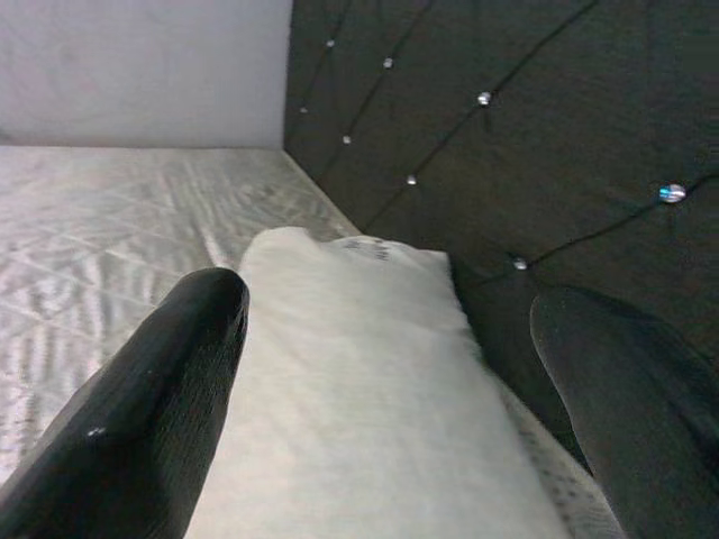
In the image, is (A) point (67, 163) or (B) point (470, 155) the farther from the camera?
(A) point (67, 163)

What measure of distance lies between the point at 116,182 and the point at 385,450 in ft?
3.07

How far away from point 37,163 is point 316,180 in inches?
24.95

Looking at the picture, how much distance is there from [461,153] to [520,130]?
0.376 ft

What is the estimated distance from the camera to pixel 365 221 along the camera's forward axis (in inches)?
38.42

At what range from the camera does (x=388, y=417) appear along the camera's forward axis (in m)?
0.38

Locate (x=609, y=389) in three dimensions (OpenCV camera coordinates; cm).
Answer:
(4.0, 2.0, 7.5)

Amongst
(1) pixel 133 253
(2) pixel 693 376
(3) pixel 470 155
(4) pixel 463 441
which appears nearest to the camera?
(2) pixel 693 376

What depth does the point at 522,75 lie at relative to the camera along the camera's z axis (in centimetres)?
59.0

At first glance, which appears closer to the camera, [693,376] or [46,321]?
[693,376]

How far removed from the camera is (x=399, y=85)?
81.6 cm

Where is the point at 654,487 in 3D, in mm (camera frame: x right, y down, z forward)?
(41, 32, 66)

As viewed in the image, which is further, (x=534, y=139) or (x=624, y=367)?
(x=534, y=139)

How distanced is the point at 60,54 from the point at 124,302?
749mm

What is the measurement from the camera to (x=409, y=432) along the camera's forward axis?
1.218 feet

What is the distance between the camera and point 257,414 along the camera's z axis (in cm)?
39.1

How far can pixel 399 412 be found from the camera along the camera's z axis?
1.266ft

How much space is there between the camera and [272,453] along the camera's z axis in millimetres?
357

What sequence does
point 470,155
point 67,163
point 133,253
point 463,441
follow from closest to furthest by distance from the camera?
1. point 463,441
2. point 470,155
3. point 133,253
4. point 67,163

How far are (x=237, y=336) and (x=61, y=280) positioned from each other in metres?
0.75

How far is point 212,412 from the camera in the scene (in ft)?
0.27

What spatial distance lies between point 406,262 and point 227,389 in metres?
0.54

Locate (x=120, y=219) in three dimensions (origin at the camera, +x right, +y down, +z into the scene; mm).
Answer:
(-476, -95, 885)
